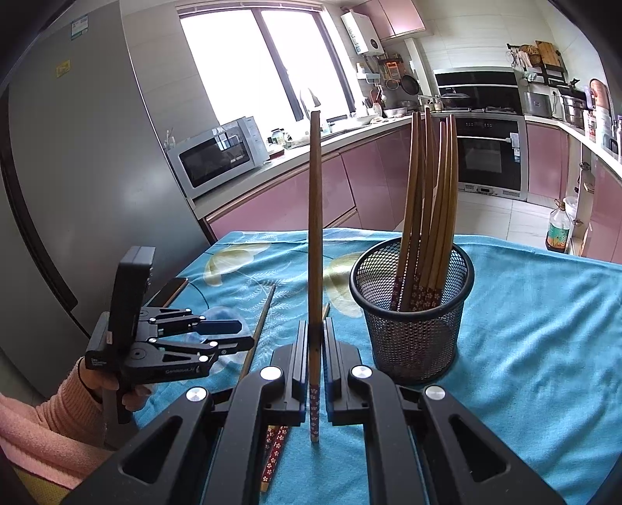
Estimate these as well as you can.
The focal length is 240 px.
Which sits in front relative to the camera, point (246,82) or point (232,292)? Answer in a sentence.
Comparing how far point (246,82) and point (232,292) are from the camera, the nearer is point (232,292).
How much larger is the depth of the microwave at (217,153) than that of point (479,263)? Answer in a sentence.
The depth of the microwave at (217,153) exceeds that of point (479,263) by 0.623 meters.
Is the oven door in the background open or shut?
Shut
distance camera point (439,256)
Answer in a sentence.
In this image, the depth of point (439,256) is roughly 0.160 meters.
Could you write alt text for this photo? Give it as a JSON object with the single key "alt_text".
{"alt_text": "A black gripper holds a wooden chopstick upright over a table with a blue cloth, beside a black mesh holder of chopsticks, in a kitchen with pink cabinets."}
Which has the larger depth value, point (163,234) or point (464,110)? Answer in a sentence.
Given point (163,234) and point (464,110), the farther one from the lens is point (464,110).
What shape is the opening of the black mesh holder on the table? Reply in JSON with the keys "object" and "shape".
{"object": "black mesh holder", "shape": "round"}
